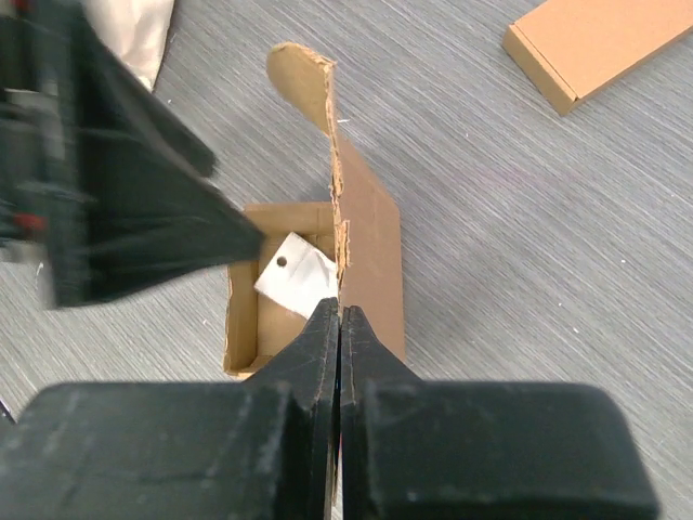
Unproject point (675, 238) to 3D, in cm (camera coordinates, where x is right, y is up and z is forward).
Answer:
(24.4, 1.6, 31.4)

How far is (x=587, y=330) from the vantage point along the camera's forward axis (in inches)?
12.21

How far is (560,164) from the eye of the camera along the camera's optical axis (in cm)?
33.4

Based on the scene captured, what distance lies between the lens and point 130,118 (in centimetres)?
13.4

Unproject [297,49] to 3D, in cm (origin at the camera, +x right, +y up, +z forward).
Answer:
(-1.7, 7.1, 14.2)

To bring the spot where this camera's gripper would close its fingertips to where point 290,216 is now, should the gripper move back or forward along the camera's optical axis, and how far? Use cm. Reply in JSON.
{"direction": "forward", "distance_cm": 15.0}

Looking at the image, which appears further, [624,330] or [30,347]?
[30,347]

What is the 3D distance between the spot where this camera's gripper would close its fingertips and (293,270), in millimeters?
183

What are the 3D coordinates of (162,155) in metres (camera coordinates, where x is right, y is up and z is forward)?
(-0.063, 0.035, 0.143)

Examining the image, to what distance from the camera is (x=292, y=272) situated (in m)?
0.327

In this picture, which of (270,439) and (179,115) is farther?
(179,115)

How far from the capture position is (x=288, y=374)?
3.26 inches

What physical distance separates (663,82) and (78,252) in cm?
41.7

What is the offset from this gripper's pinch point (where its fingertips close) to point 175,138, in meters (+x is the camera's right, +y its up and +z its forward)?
(-0.091, 0.084, 0.079)

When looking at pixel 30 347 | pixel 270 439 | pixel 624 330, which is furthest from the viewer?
pixel 30 347

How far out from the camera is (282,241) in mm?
337

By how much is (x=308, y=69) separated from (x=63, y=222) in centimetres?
9.6

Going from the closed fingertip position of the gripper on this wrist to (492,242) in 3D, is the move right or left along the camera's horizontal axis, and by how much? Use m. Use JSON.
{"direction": "right", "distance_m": 0.115}

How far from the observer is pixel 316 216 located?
0.981 feet

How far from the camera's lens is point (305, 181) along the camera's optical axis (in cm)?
35.9

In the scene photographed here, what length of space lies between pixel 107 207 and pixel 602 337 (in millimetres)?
324

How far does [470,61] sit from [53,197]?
13.23 inches

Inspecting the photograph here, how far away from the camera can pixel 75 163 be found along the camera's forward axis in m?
0.132

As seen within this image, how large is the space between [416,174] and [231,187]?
159 millimetres

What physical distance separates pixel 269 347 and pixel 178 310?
0.290ft

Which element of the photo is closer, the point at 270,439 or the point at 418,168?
the point at 270,439

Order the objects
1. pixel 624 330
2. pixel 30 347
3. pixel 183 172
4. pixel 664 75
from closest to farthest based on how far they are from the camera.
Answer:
pixel 183 172 → pixel 624 330 → pixel 664 75 → pixel 30 347
